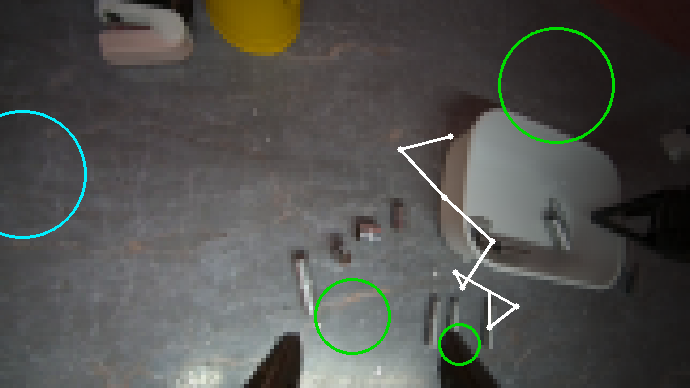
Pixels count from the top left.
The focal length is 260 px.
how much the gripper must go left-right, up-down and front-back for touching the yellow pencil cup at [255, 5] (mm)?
96 to the left / 122 up / 199 forward
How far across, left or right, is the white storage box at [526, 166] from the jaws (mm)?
221 to the right
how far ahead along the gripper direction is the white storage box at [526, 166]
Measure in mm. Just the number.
288
